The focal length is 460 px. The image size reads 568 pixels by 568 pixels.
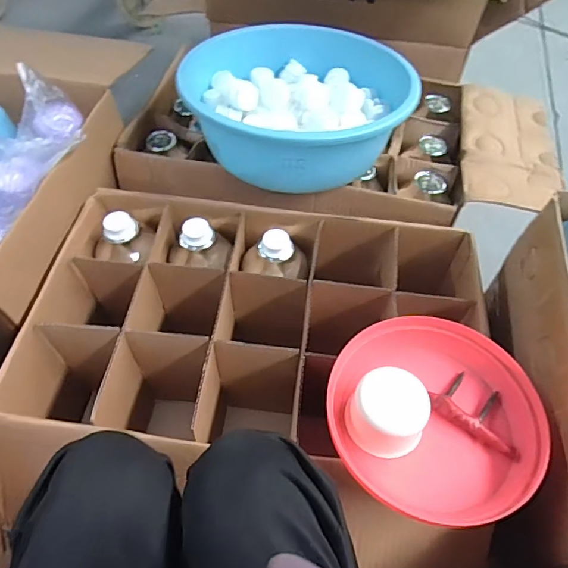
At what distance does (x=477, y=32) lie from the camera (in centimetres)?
94.9

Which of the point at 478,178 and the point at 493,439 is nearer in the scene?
the point at 493,439

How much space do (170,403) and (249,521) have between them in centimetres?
52.3

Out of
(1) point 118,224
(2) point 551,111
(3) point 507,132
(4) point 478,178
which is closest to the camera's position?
(1) point 118,224

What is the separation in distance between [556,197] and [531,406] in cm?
27.9

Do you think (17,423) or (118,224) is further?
(118,224)

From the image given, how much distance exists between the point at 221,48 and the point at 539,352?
69.6 centimetres

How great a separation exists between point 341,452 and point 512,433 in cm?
20.4

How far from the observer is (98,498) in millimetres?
304

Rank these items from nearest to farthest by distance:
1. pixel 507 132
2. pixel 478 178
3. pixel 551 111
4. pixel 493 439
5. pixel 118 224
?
1. pixel 493 439
2. pixel 118 224
3. pixel 478 178
4. pixel 507 132
5. pixel 551 111

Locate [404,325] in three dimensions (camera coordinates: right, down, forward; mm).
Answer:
(146, 50, 558)

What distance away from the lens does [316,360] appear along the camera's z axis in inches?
22.38

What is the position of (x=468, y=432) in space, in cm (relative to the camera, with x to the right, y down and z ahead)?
(20.7, 16.7, 51.6)

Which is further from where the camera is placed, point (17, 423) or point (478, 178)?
point (478, 178)

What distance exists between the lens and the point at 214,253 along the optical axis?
713 millimetres

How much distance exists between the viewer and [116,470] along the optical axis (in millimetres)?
316

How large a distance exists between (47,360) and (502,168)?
768 millimetres

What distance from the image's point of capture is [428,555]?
522 mm

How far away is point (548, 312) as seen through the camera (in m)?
0.555

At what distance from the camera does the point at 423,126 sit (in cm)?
88.1

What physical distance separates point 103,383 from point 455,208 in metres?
0.569

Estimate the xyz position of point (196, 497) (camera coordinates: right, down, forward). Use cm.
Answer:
(-6.1, 14.9, 32.2)

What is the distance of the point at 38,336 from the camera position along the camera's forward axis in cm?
61.2
